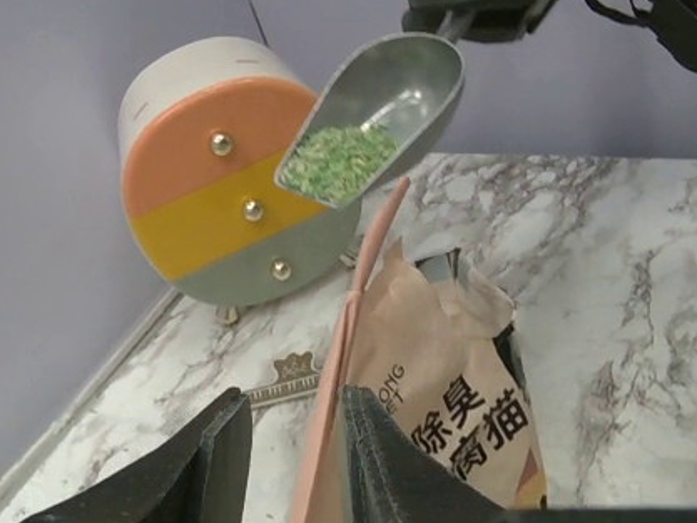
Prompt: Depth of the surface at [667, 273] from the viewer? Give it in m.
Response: It's 0.610 meters away.

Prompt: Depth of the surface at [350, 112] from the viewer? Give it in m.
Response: It's 0.426 meters away.

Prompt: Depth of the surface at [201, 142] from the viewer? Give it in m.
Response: It's 0.604 meters away.

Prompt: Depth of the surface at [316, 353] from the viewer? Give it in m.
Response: It's 0.661 meters away.

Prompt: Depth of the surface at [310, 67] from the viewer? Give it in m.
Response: It's 0.946 meters away.

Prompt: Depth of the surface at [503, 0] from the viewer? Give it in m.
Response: It's 0.429 meters away.

